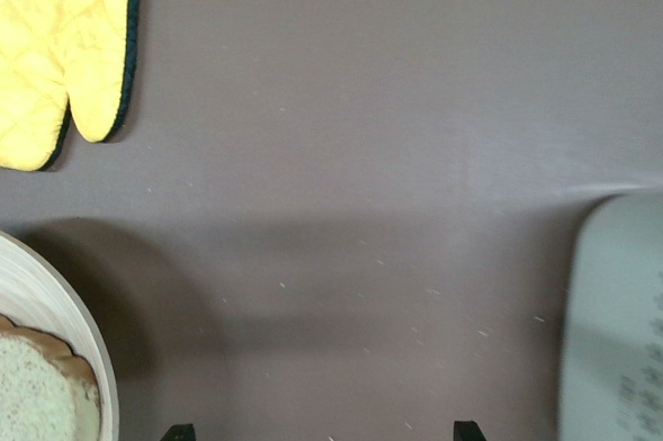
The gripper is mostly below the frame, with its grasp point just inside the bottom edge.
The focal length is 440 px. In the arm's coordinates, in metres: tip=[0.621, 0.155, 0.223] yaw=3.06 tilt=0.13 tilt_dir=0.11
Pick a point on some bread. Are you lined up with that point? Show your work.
Bread: at (44, 388)
Going straight down, the gripper lands at: (372, 304)
Error right in the picture ≈ -0.248 m
Error up in the picture ≈ -0.050 m
Picture right, in the arm's axes = (cos(yaw), sin(yaw)) = (cos(3.06), sin(3.06)) = (-0.997, 0.082)
Picture up, in the arm's axes = (-sin(yaw), cos(yaw)) = (-0.082, -0.997)
Move = error right · picture right + error up · picture up = -0.248 · (-0.997, 0.082) + (-0.050) · (-0.082, -0.997) = (0.251, 0.030) m
Goal = tip + move = (0.621, 0.155) + (0.251, 0.030) = (0.872, 0.185) m
Distance to move = √(0.251² + 0.030²) = 0.253 m
Lined up (within 0.02 m)? 0.253 ≥ 0.02, so no
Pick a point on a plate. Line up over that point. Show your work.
Plate: at (29, 291)
Going straight down, the gripper lands at: (372, 304)
Error right in the picture ≈ -0.253 m
Error up in the picture ≈ 0.024 m
Picture right, in the arm's axes = (cos(yaw), sin(yaw)) = (cos(3.06), sin(3.06)) = (-0.997, 0.082)
Picture up, in the arm's axes = (-sin(yaw), cos(yaw)) = (-0.082, -0.997)
Move = error right · picture right + error up · picture up = -0.253 · (-0.997, 0.082) + 0.024 · (-0.082, -0.997) = (0.250, -0.045) m
Goal = tip + move = (0.621, 0.155) + (0.250, -0.045) = (0.871, 0.110) m
Distance to move = √(0.250² + (-0.045)²) = 0.254 m
Already lined up (within 0.02 m)? 0.254 ≥ 0.02, so no
